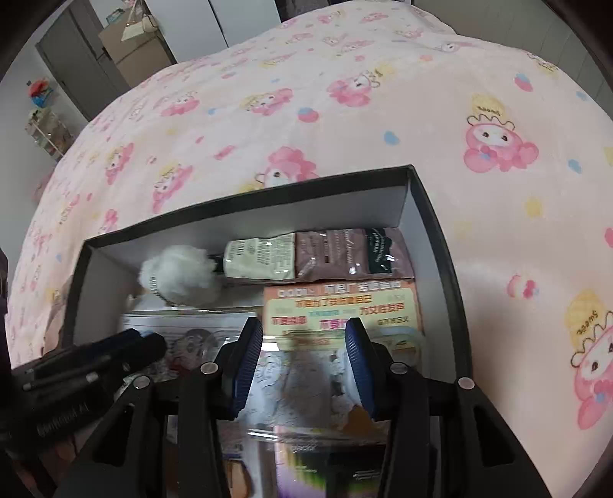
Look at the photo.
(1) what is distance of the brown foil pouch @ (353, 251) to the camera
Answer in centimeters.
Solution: about 15.2 cm
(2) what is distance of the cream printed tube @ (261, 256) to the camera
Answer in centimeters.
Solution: about 15.9 cm
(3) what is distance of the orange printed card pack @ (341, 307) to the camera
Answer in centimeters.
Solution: about 15.2 cm
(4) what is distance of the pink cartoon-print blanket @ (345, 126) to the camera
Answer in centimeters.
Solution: about 22.7 cm
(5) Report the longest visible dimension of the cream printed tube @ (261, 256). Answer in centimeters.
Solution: about 5.0 cm
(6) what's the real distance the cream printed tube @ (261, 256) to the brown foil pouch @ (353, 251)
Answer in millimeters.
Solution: about 61 mm
